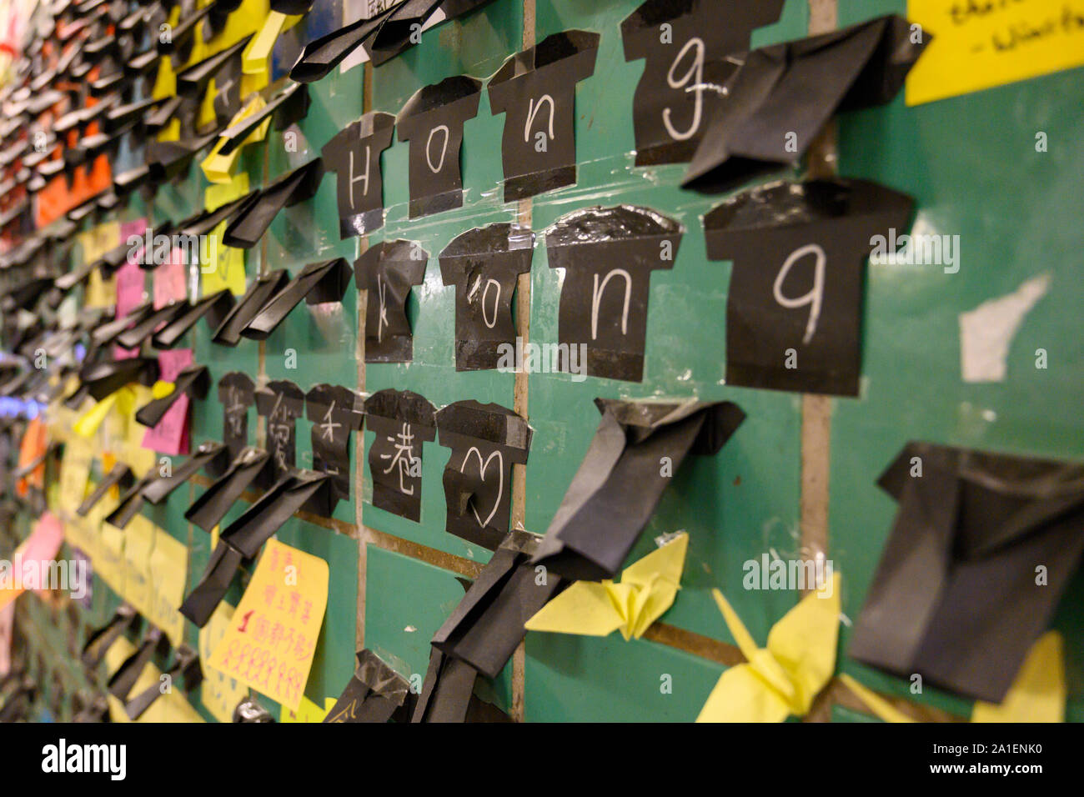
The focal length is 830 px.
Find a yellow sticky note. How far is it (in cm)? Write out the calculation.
Location: (278, 624)
Opposite edges: (258, 689), (295, 548)
Size in pixels = √((295 - 258)² + (689 - 548)²) = 146 px
Physical size ≈ 7.8 cm
Depth = focal length × physical size / size in pixels = 830 × 7.8 / 146 = 44.3 cm
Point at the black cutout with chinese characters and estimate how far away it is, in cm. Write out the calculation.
Location: (398, 449)
Opposite edges: (399, 390), (399, 515)
Size in pixels = 515 - 390 = 125 px
Physical size ≈ 5.5 cm
Depth = focal length × physical size / size in pixels = 830 × 5.5 / 125 = 36.5 cm
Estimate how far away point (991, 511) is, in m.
0.195
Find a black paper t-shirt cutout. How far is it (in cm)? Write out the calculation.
Location: (799, 278)
Opposite edges: (775, 389), (820, 181)
Size in pixels = √((820 - 775)² + (389 - 181)²) = 213 px
Physical size ≈ 6.0 cm
Depth = focal length × physical size / size in pixels = 830 × 6.0 / 213 = 23.4 cm
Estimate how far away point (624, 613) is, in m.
0.273
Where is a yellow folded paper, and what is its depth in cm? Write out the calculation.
Location: (619, 598)
Opposite edges: (528, 630), (684, 565)
Size in pixels = √((684 - 528)² + (630 - 565)²) = 169 px
Physical size ≈ 5.6 cm
Depth = focal length × physical size / size in pixels = 830 × 5.6 / 169 = 27.5 cm
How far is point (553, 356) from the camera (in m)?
0.299
